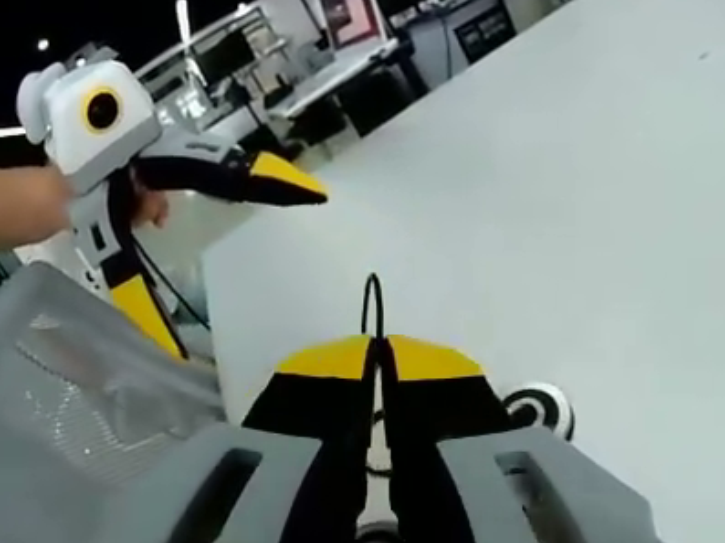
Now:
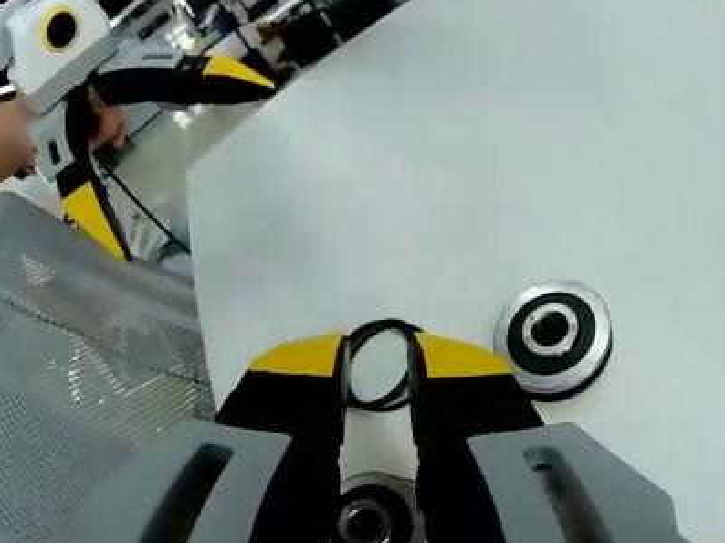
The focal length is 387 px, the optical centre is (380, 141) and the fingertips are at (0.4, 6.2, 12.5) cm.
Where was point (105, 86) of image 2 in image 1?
[147, 170]
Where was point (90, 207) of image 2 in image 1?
[140, 299]
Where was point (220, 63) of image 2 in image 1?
[266, 162]
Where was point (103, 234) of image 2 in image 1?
[150, 326]
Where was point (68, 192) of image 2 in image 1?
[116, 283]
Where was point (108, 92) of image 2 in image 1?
[150, 176]
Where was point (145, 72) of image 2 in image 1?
[189, 162]
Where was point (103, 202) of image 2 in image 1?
[154, 295]
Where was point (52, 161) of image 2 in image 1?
[95, 246]
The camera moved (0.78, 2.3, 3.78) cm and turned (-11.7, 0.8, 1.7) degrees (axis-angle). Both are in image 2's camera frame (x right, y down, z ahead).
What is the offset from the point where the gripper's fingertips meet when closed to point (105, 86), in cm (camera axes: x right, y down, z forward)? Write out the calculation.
In image 1: (147, 170)
Lens distortion: too large to triangulate
Estimated depth ≈ 21.1 cm
Right of the camera ≈ -18.5 cm
Down from the camera ≈ -3.7 cm
Offset = (right, down, depth) − fingertips = (-18.5, -3.7, 21.1) − (0.4, 6.2, 12.5) = (-18.9, -9.9, 8.6) cm
Between the fingers? no
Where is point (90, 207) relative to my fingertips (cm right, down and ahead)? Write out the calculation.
In image 1: (140, 299)
Lens distortion: too large to triangulate
Estimated depth ≈ 15.2 cm
Right of the camera ≈ -14.5 cm
Down from the camera ≈ 3.3 cm
Offset = (right, down, depth) − fingertips = (-14.5, 3.3, 15.2) − (0.4, 6.2, 12.5) = (-14.9, -2.9, 2.7) cm
Between the fingers? no
